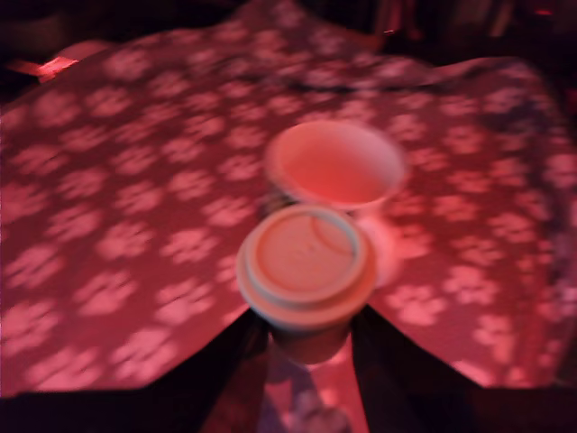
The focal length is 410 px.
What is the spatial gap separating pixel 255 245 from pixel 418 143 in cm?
32.7

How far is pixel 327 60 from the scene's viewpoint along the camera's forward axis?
1.496 ft

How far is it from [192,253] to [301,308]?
0.683 ft

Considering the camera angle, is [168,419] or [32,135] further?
[32,135]

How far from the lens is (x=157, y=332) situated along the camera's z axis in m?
0.24

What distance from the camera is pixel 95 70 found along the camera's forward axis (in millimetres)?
377

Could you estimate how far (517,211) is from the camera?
335 mm

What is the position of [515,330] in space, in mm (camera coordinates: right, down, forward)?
(142, 70, 259)

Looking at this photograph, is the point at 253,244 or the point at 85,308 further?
the point at 85,308

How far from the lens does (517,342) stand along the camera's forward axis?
25.4 centimetres

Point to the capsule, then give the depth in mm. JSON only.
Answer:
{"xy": [306, 265], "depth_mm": 94}

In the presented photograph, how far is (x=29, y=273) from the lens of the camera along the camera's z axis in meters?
0.26

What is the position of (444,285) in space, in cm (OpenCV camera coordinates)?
(10.5, 4.5, 28.0)

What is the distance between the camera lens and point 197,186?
0.33m

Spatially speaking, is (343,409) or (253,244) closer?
(253,244)

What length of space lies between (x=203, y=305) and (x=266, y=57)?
0.30 m

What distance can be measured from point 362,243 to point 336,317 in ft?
0.06

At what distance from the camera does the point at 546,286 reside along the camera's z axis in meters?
0.29
